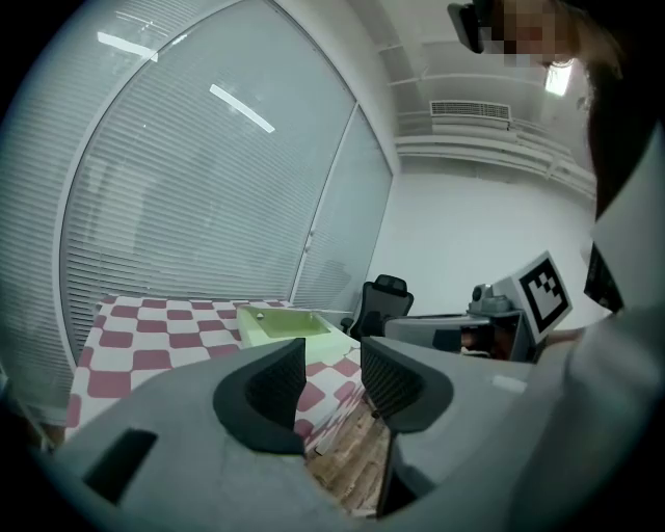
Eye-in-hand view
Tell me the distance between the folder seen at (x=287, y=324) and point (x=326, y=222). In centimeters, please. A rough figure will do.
~73 centimeters
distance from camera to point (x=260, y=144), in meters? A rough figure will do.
~0.57 meters
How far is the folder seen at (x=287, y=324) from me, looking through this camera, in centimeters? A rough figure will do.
~57 centimeters
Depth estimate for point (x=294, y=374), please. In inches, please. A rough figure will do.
~4 inches
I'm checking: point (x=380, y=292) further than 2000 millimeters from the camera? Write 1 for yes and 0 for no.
0
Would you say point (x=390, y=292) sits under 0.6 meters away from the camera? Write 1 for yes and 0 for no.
0
